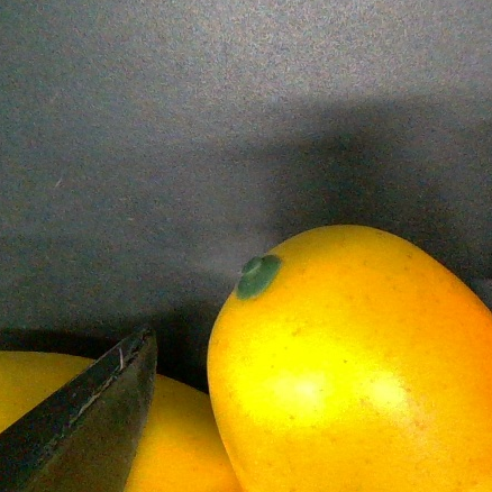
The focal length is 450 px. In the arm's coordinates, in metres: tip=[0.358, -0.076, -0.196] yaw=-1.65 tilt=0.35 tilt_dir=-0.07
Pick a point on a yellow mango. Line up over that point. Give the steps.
Yellow mango: pixel (371, 386)
Going straight down, the gripper lands at: (338, 345)
Offset right in the picture: about 0.002 m
Offset up in the picture: about 0.007 m (measured in the arm's xy plane; from this camera angle, the point appears below the landing spot)
Picture right, in the arm's axes = (cos(yaw), sin(yaw)) = (cos(-1.65), sin(-1.65)) = (-0.079, -0.997)
Picture up, in the arm's axes = (-sin(yaw), cos(yaw)) = (0.997, -0.079)
Move = offset right * picture right + offset up * picture up = 0.002 * (-0.079, -0.997) + 0.007 * (0.997, -0.079) = (0.007, -0.003) m
New position = tip + move = (0.358, -0.076) + (0.007, -0.003) = (0.365, -0.079) m
Distance to move = sqrt(0.007^2 + (-0.003)^2) = 0.008 m
Lined up to begin with (within 0.02 m)? 0.008 < 0.02, so yes
